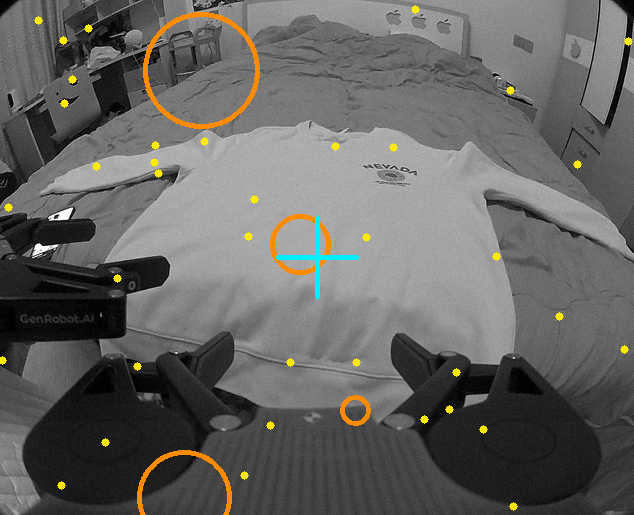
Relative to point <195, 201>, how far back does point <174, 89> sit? About 51.9 centimeters
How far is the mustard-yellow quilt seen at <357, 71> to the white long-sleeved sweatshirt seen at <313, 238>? About 116.3 centimeters
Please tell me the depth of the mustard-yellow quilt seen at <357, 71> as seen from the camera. About 111.3 centimeters
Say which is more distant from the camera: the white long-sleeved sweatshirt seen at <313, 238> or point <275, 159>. Point <275, 159>
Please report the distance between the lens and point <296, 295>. About 28.1 centimeters
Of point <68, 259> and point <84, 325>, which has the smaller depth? Point <84, 325>
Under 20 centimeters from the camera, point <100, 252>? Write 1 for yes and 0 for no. 0
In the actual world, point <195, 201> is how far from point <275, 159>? About 18.3 centimeters
